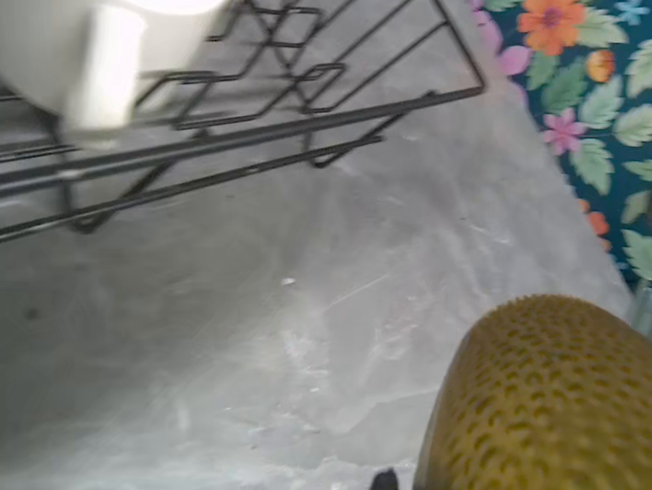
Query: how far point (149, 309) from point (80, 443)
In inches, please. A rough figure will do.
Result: 2 inches.
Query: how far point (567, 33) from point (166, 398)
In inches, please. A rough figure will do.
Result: 24 inches.
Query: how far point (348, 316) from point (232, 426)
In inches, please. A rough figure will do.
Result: 4 inches.
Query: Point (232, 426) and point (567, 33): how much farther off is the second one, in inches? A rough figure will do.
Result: 13 inches.
